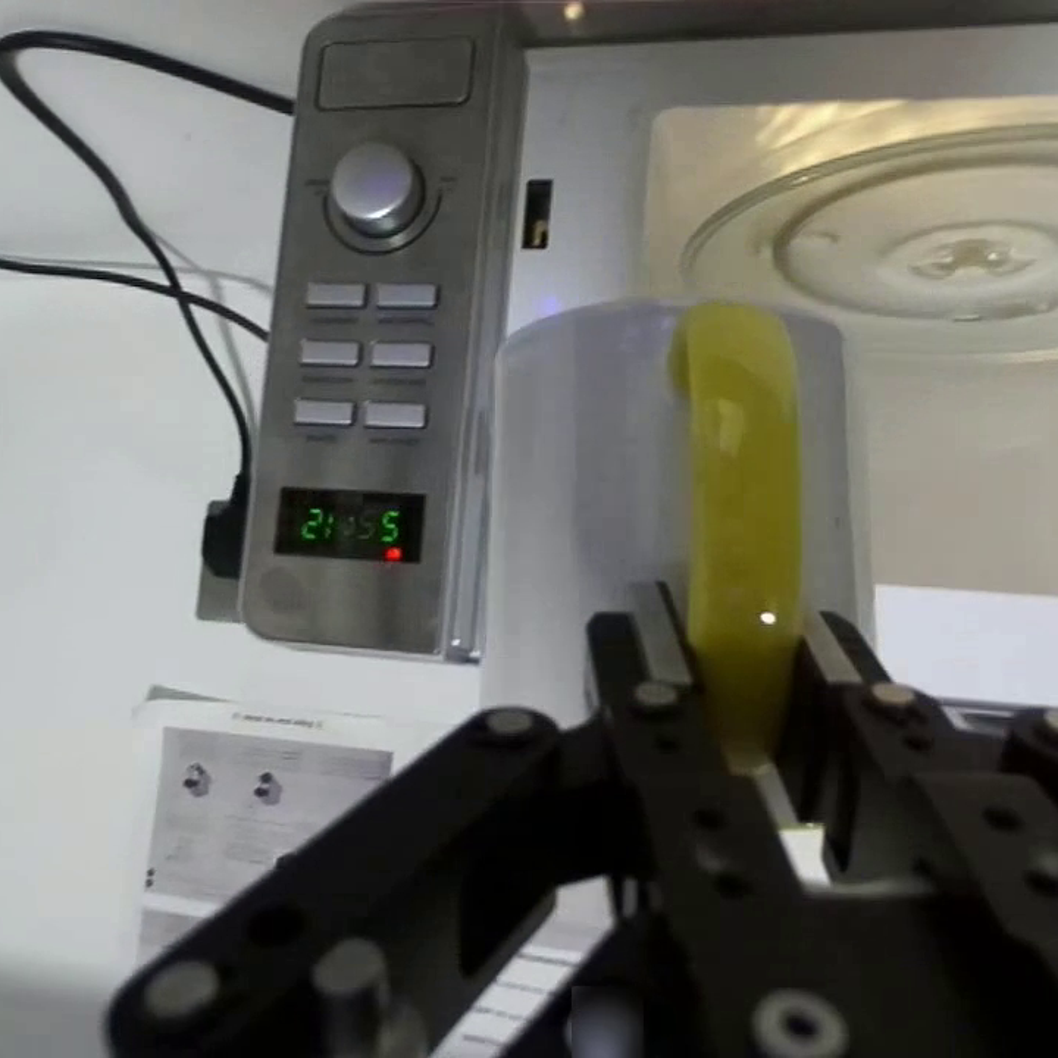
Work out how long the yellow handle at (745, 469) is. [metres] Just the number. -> 0.072
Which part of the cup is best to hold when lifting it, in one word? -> Handle
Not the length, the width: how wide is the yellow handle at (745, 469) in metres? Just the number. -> 0.016
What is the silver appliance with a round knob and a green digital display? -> It is a microwave oven.
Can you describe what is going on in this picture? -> A black gripper holds a whitish cup by its yellow handle in front of an open microwave with a glass turntable inside.
